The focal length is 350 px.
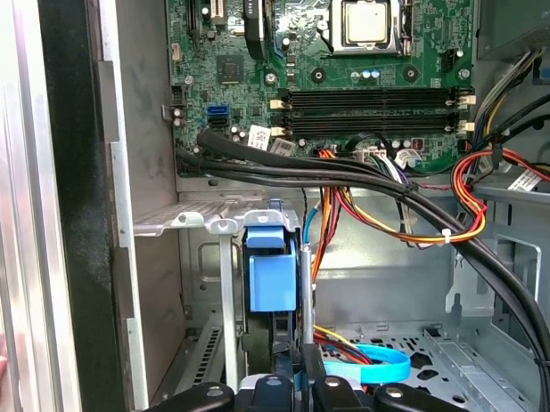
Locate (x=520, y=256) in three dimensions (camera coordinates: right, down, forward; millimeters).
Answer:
(213, 44, 303)

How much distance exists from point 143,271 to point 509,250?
306 mm

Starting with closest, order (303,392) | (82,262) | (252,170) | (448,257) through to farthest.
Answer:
1. (303,392)
2. (82,262)
3. (252,170)
4. (448,257)

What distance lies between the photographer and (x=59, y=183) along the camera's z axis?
139 mm

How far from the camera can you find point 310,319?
17.4 centimetres

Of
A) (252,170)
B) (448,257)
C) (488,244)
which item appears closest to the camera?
(252,170)

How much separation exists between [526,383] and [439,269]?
0.111 meters

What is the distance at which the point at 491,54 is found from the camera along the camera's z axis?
285mm

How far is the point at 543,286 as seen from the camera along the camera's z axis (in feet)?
0.701

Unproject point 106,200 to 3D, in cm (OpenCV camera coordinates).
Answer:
(-6.8, -0.2, 14.1)

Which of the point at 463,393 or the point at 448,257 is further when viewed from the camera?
the point at 448,257

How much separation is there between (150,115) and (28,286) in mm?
219

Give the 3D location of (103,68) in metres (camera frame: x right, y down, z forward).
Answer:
(-0.068, -0.055, 0.139)

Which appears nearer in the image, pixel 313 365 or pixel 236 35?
pixel 313 365

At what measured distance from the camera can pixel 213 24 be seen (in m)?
0.282

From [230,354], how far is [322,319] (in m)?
0.176

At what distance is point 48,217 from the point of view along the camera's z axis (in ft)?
1.042

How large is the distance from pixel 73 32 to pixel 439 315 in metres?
0.348

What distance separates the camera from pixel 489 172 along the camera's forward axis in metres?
0.289

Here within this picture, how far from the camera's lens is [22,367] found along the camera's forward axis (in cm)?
33.6

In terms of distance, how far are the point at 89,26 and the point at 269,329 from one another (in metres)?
0.149

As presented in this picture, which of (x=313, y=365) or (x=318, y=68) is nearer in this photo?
(x=313, y=365)

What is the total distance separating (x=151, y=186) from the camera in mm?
236
